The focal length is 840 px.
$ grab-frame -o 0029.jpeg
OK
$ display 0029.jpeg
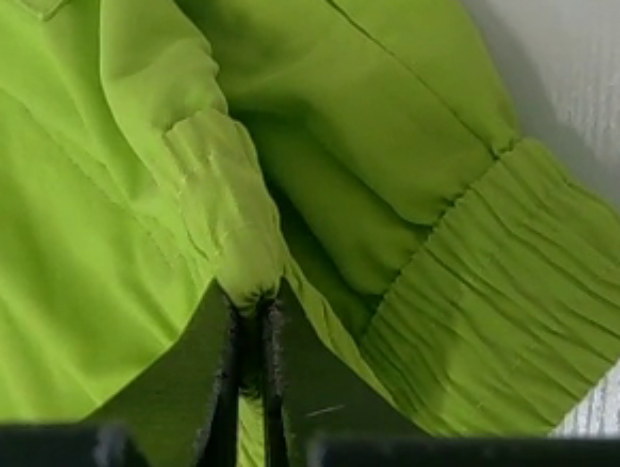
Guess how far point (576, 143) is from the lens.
~18.5 cm
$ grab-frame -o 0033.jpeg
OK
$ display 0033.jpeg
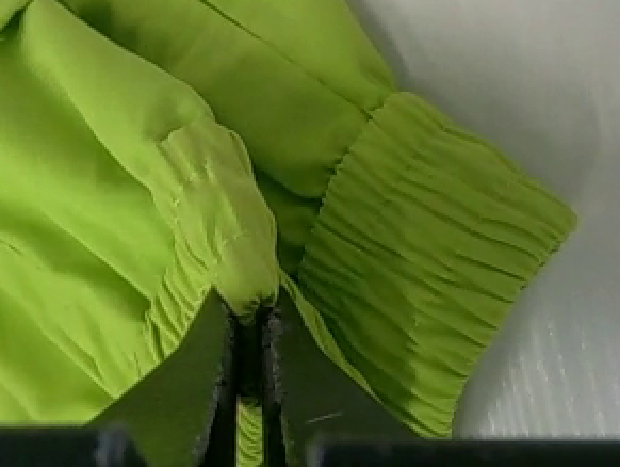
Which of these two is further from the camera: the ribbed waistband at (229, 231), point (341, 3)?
point (341, 3)
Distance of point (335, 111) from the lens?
~21.5 cm
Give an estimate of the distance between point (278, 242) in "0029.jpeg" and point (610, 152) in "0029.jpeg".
~7.5 cm
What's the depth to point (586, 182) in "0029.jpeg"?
~18.5 cm
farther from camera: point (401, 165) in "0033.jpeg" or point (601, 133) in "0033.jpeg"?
point (401, 165) in "0033.jpeg"
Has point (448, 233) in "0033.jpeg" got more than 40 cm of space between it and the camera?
nope
